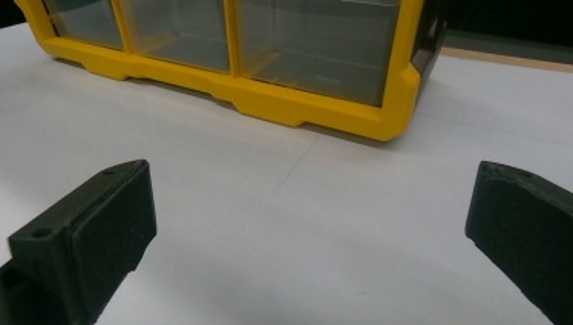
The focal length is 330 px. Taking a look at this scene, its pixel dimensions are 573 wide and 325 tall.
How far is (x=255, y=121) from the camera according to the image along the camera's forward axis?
0.259 meters

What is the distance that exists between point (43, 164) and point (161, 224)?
107 millimetres

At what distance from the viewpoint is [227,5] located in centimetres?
22.7

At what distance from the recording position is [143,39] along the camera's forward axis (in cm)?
29.4

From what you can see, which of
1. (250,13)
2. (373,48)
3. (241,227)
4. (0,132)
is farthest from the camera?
(0,132)

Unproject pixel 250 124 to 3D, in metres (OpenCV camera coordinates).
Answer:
(-0.028, -0.029, 0.257)

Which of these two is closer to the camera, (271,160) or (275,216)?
(275,216)

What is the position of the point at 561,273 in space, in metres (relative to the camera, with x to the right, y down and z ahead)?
(0.057, 0.023, 0.070)

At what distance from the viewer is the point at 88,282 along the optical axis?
6.1cm

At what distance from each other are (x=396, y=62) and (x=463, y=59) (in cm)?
21.5

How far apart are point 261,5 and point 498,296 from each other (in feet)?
0.692

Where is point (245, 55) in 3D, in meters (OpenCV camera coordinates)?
(-0.031, -0.080, 0.249)

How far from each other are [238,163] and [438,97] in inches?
7.41

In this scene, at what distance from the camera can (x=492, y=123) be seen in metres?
0.256

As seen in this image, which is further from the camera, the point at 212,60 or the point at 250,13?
the point at 212,60

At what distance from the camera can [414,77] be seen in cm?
19.7

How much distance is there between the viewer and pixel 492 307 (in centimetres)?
14.2

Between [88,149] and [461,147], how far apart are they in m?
0.262

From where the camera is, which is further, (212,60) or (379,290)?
(212,60)

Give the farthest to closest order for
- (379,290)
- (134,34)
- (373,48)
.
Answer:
1. (134,34)
2. (373,48)
3. (379,290)

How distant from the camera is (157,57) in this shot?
29.7 centimetres

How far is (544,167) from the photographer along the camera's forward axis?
21.4 centimetres

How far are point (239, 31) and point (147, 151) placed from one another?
0.108 metres
